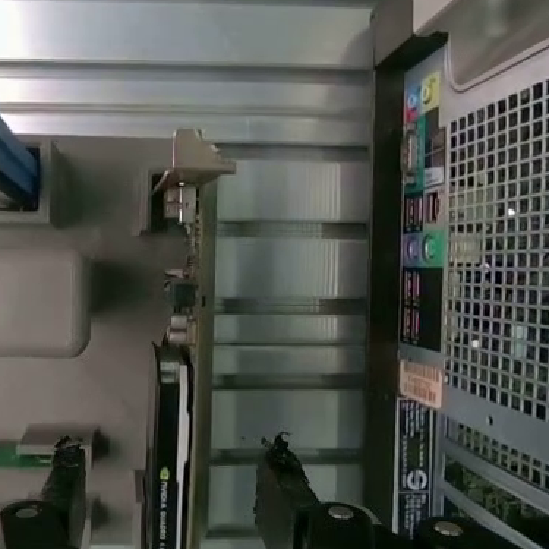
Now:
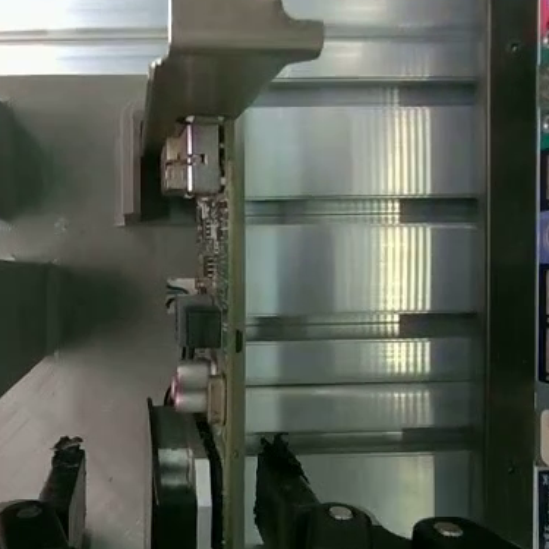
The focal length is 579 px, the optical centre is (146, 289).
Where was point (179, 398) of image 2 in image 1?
[171, 336]
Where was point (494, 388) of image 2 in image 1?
[372, 346]
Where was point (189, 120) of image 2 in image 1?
[181, 185]
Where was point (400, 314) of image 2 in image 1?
[317, 298]
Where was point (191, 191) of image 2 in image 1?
[180, 222]
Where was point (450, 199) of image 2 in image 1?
[351, 223]
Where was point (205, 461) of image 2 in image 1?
[185, 366]
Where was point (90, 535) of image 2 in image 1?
[109, 438]
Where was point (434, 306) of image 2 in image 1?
[339, 293]
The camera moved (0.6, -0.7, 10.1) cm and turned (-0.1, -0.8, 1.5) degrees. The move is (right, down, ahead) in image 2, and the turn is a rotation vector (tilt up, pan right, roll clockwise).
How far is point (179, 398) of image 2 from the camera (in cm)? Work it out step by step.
In image 1: (171, 336)
Lens distortion: small
Corrected for the turn = (171, 336) rotated by (0.1, 0.8, -1.5) degrees = (180, 334)
Shift in y = 334 - 398 = -64 px
Pixels from centre = 334 - 289 = 45 px
Depth = (focal length * move down - pixels from centre * move ahead) / shift = (579 * (-0.7) - 45 * 10.1) / (-64) = (-405.3 - 454.5) / (-64) = -859.8 / (-64) = 13.4 cm
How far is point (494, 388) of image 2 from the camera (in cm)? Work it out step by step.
In image 1: (372, 346)
Lens distortion: small
Corrected for the turn = (372, 346) rotated by (0.1, 0.8, -1.5) degrees = (383, 339)
Shift in x = 383 - 494 = -111 px
Pixels from centre = 383 - 146 = 237 px
Depth = (focal length * move right - pixels from centre * move ahead) / shift = (579 * 0.6 - 237 * 10.1) / (-111) = (347.4 - 2393.7) / (-111) = -2046.3 / (-111) = 18.4 cm
